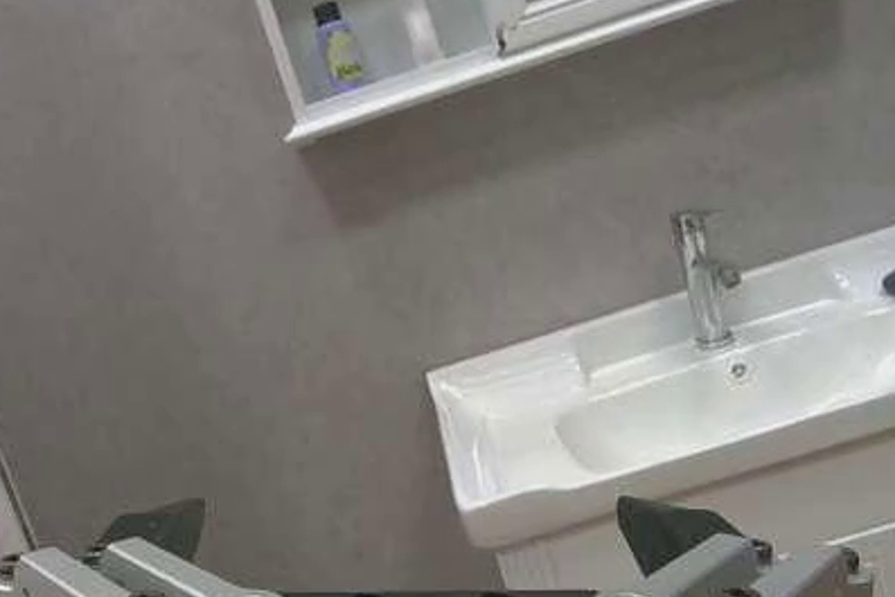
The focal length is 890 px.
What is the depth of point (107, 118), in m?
0.894
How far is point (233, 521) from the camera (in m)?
0.965
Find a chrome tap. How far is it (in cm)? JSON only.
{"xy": [711, 278], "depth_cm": 88.1}
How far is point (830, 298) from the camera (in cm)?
93.2
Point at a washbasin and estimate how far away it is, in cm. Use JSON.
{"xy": [576, 417], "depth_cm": 85.3}
